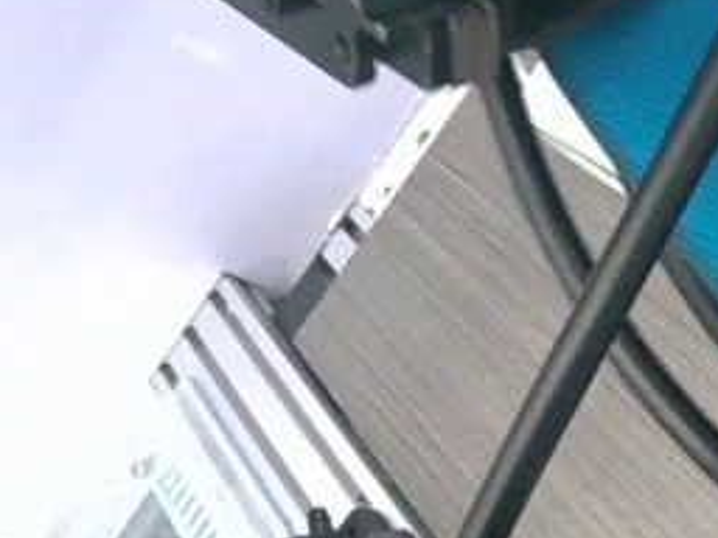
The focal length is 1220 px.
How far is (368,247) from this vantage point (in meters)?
0.707

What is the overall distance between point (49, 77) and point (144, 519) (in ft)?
0.913

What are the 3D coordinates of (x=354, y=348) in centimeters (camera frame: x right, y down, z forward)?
(-0.1, 4.6, 68.7)

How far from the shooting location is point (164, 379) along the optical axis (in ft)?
2.629

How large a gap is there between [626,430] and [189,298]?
344 millimetres

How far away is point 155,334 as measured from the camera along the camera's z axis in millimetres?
794

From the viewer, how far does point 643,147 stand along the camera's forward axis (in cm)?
18.1

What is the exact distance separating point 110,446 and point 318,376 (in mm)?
195

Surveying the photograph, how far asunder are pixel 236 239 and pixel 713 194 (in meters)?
0.623

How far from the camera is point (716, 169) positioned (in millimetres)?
173

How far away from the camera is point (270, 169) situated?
766 millimetres

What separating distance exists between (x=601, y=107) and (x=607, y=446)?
15.30 inches

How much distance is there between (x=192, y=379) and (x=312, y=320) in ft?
0.345

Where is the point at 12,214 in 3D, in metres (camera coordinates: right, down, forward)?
(-0.192, -0.028, 0.701)

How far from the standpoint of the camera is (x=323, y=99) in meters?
0.755

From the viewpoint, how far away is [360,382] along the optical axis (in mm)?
676

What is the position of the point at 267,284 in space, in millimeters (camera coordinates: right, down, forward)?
(-58, 12, 809)

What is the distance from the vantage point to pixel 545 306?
0.599 m
